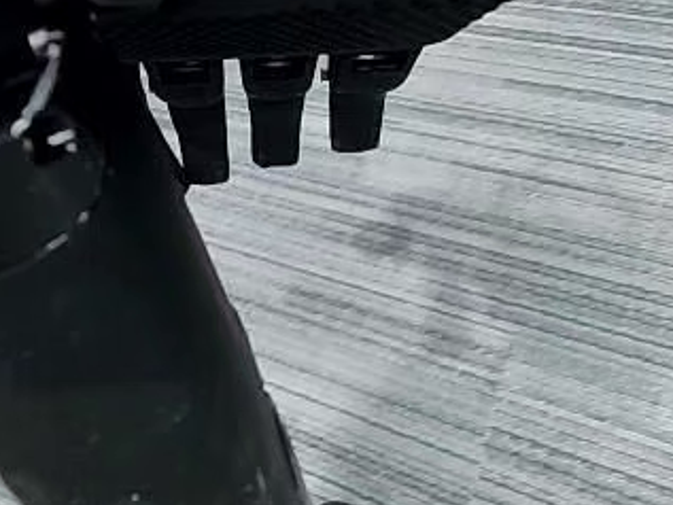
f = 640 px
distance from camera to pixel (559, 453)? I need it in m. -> About 0.625 m.
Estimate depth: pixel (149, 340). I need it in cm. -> I'd say 7.5 cm.
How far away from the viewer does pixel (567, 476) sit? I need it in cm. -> The camera is 62.3 cm from pixel (567, 476).
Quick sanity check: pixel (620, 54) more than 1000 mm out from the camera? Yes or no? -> No
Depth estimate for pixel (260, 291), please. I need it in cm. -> I'd say 66.2 cm.
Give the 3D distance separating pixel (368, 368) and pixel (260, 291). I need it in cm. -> I get 13.0 cm.
